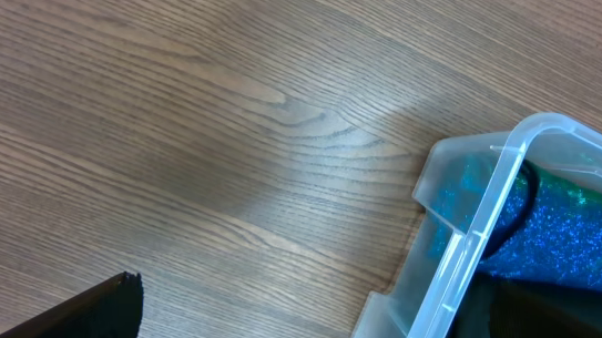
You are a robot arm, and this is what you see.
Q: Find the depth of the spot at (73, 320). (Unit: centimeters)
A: approx. 7.2 cm
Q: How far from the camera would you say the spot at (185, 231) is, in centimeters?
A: approx. 33.2 cm
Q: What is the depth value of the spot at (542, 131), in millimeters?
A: approx. 216 mm
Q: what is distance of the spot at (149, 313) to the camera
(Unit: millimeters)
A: approx. 337 mm
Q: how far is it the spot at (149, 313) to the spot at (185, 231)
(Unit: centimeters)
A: approx. 8.5 cm
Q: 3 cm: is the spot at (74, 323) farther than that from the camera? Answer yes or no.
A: yes
